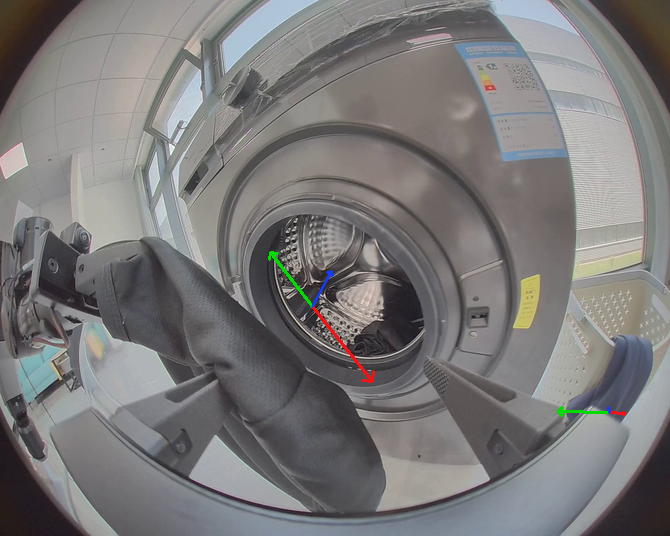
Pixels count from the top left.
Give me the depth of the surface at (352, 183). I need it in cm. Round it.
approx. 16 cm

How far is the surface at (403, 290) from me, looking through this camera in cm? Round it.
approx. 49 cm

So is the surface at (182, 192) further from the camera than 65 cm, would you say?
no

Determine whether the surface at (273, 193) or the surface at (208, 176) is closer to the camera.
the surface at (273, 193)

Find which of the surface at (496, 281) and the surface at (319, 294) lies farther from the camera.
the surface at (319, 294)

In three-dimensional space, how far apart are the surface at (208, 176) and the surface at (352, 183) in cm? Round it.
approx. 26 cm

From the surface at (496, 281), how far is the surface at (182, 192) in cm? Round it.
approx. 53 cm

